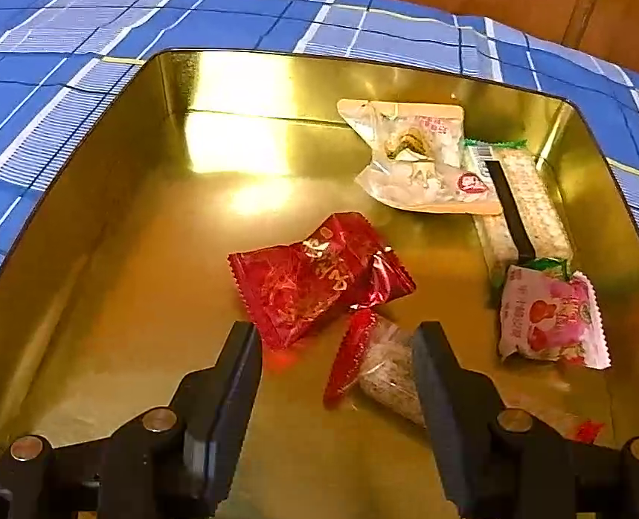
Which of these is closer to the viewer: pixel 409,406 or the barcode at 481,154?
pixel 409,406
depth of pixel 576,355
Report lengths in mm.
191 mm
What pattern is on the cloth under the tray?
Blue and white plaid
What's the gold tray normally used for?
It's used for holding or carrying items such as food.
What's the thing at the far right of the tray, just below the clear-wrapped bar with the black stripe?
It's a small pink wrapped snack with red fruit pictured on it.
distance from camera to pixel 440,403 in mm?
87 mm
